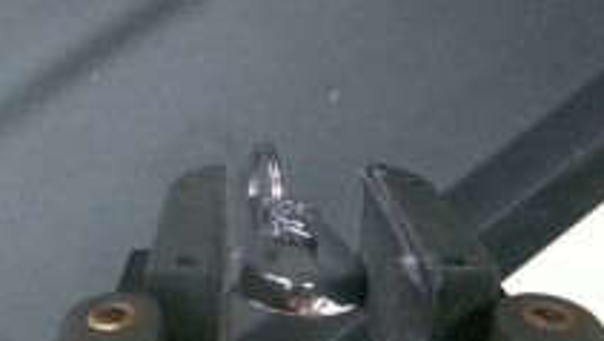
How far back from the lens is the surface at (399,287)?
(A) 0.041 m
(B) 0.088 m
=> B
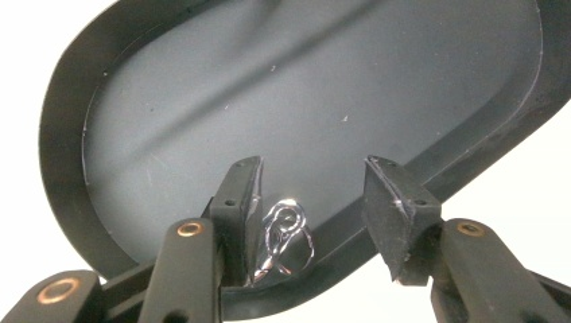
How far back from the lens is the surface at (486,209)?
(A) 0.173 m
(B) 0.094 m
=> A
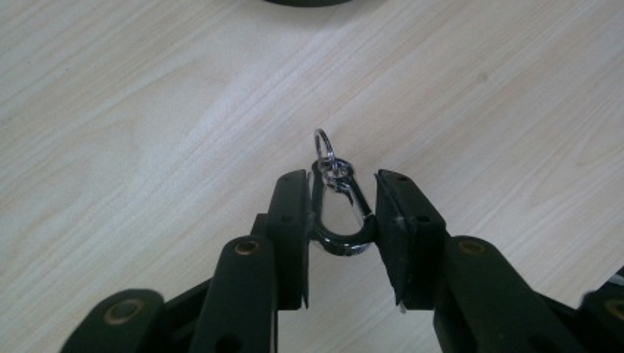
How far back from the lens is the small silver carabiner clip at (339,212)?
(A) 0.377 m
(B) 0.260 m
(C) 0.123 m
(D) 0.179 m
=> D
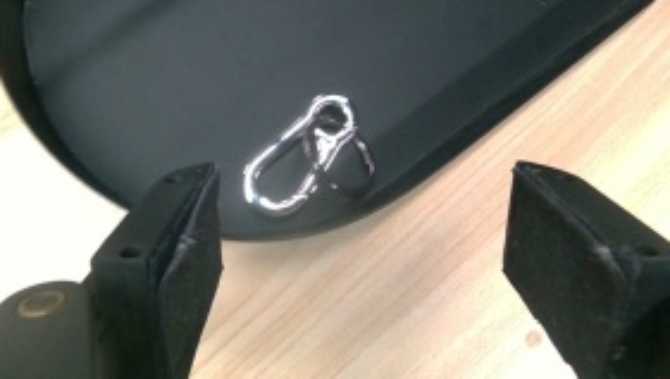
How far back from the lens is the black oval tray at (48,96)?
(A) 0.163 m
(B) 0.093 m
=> A
